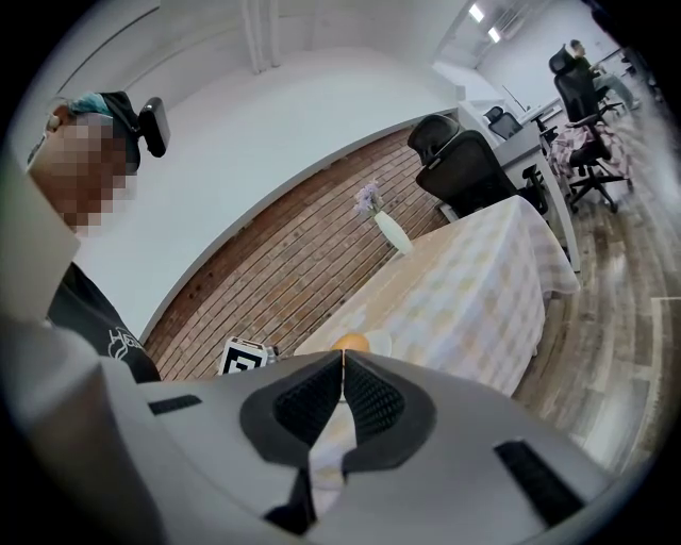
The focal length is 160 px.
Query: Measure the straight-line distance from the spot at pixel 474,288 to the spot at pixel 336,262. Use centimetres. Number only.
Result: 77.1
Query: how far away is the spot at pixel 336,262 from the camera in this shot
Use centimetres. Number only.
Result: 94.1
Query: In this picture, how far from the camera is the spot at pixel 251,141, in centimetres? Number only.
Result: 76.4
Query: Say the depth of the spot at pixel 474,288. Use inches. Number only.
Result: 8.4
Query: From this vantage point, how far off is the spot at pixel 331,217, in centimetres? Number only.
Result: 95.7
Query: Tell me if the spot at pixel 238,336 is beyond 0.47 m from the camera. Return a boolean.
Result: true
